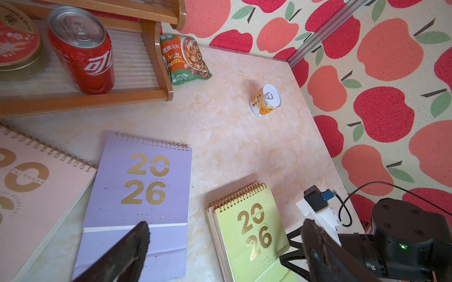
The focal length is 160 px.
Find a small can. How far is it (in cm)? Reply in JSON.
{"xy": [80, 41], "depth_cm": 19.5}
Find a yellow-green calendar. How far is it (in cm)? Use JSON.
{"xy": [245, 224], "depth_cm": 29.9}
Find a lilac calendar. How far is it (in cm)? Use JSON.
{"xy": [142, 182], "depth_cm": 27.0}
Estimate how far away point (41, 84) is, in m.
0.254
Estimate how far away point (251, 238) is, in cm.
29.6
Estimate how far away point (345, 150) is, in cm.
65.7
